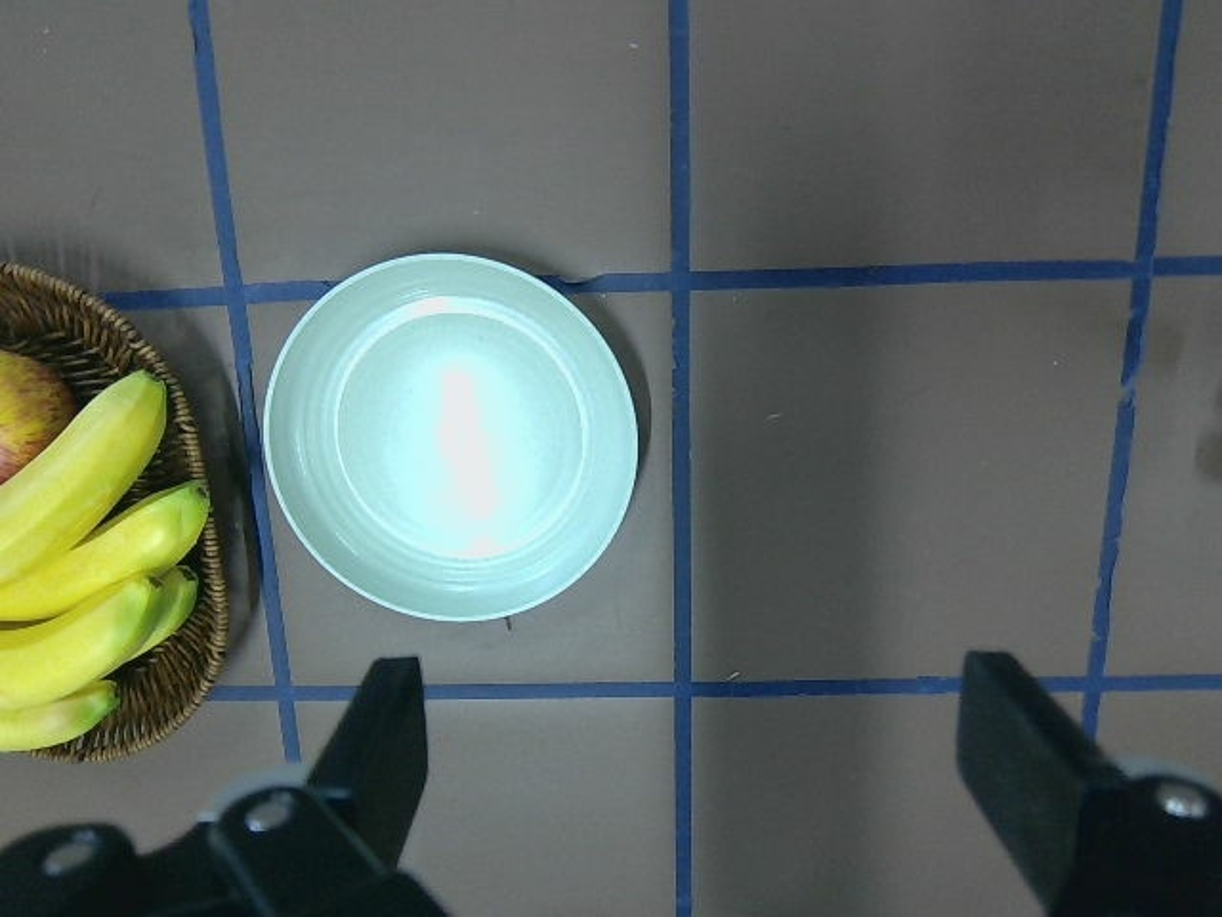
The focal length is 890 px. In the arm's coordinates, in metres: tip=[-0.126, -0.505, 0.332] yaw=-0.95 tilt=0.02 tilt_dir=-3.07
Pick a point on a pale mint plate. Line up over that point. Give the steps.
Pale mint plate: at (453, 436)
Spot straight below the gripper: (669, 390)
Error right in the image: about -0.116 m
Error up in the image: about -0.024 m
Image right, in the arm's axes = (cos(yaw), sin(yaw)) = (cos(-0.95), sin(-0.95)) = (0.582, -0.813)
Image up, in the arm's axes = (-sin(yaw), cos(yaw)) = (0.813, 0.582)
Move = error right * image right + error up * image up = -0.116 * (0.582, -0.813) + (-0.024) * (0.813, 0.582) = (-0.087, 0.080) m
Goal = tip + move = (-0.126, -0.505) + (-0.087, 0.080) = (-0.213, -0.425) m
Distance to move = sqrt((-0.087)^2 + 0.080^2) = 0.118 m
Lined up already (within 0.02 m)? 0.118 >= 0.02, so no
